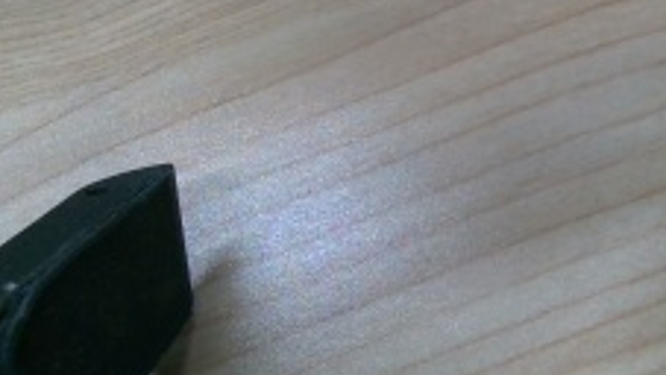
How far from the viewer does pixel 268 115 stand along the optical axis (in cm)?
14.8

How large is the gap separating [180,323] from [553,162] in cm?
8.1

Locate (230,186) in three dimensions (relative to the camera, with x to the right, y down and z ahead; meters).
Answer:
(-0.021, -0.001, 0.141)

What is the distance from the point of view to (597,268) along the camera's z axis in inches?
4.81

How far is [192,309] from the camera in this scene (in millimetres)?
127

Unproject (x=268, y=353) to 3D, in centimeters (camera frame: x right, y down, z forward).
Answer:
(-1.2, 3.1, 12.5)

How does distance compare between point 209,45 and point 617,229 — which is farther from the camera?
point 209,45

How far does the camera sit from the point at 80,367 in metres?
0.077

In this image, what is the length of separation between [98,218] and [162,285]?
0.053ft

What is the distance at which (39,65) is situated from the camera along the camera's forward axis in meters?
0.162

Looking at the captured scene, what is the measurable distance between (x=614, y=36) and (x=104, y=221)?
120 mm

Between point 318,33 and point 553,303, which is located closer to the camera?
point 553,303

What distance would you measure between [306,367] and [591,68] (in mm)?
91

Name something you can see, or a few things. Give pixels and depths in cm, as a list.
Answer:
- wooden desk [388, 98]: 14.5 cm

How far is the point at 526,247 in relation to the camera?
0.126 m

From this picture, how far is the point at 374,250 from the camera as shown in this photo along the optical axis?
130 mm

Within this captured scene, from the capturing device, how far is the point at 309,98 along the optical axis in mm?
148
